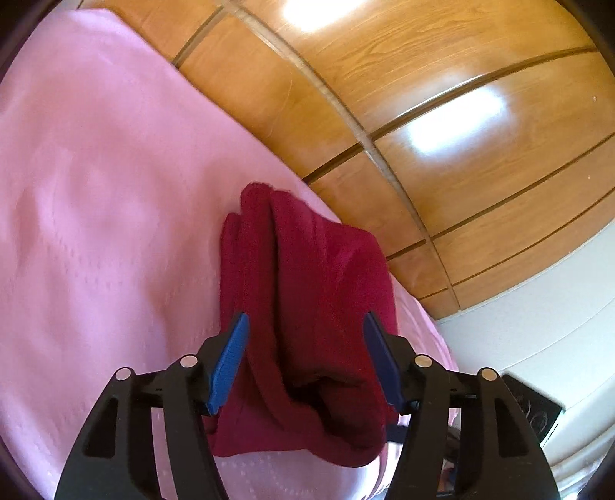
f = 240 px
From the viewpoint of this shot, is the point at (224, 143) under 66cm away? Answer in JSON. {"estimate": true}
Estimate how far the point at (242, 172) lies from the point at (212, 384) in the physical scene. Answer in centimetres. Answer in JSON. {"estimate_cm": 30.4}
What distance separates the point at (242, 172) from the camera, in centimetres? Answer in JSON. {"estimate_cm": 31.4}
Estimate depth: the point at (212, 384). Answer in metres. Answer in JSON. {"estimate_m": 0.067}
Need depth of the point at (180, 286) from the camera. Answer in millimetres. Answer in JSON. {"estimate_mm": 179}
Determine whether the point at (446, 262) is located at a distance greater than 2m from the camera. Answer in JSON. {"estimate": false}
